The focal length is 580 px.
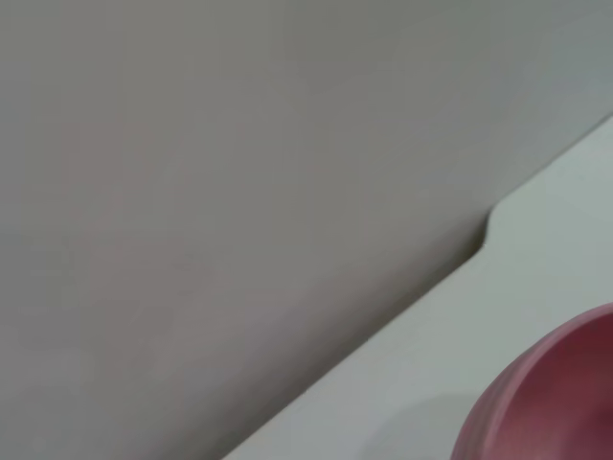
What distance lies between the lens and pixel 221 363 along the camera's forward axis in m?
0.337

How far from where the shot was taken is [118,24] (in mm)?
201

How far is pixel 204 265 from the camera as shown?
28.7cm

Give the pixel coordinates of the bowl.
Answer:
[556, 403]

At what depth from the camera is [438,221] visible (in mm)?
425

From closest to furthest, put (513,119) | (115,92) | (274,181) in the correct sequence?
(115,92)
(274,181)
(513,119)

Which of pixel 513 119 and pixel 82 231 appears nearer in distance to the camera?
pixel 82 231

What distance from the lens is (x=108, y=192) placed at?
0.231 m

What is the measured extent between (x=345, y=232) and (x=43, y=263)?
0.179 metres

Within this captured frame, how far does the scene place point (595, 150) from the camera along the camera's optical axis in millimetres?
498

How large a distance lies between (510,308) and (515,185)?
12.9 cm

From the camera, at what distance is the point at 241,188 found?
0.277m

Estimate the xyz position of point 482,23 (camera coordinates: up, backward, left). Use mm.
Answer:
(120, -338, -104)

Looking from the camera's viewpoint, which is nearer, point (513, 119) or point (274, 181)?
point (274, 181)

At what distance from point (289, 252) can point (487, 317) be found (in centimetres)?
15.2

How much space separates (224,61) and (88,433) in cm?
19.3

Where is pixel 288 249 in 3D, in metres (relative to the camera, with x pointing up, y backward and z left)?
(-0.010, -0.325, 0.006)

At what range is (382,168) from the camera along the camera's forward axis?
13.59 inches
